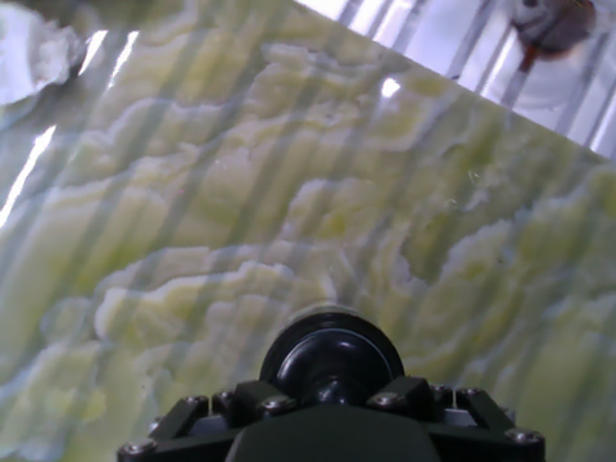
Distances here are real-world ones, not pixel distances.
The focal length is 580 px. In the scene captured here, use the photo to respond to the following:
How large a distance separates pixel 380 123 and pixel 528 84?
0.101m

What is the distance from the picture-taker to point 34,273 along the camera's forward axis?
0.368 meters

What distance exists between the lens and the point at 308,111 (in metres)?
0.373

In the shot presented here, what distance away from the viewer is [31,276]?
0.368 meters

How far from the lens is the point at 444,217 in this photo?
0.366m

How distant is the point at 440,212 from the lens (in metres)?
0.366

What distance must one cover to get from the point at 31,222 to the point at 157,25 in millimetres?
147

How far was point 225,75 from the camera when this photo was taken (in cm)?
37.5

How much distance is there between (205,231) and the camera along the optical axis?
1.208ft

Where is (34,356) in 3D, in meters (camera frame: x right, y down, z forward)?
(-0.166, 0.076, 0.365)

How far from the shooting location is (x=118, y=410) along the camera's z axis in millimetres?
361

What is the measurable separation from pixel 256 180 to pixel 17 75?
0.151 meters

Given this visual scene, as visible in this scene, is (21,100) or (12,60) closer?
(12,60)

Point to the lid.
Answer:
(333, 363)

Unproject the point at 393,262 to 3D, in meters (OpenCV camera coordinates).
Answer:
(0.054, 0.020, 0.365)

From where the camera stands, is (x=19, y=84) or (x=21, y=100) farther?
(x=21, y=100)

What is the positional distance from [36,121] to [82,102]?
3.1 cm
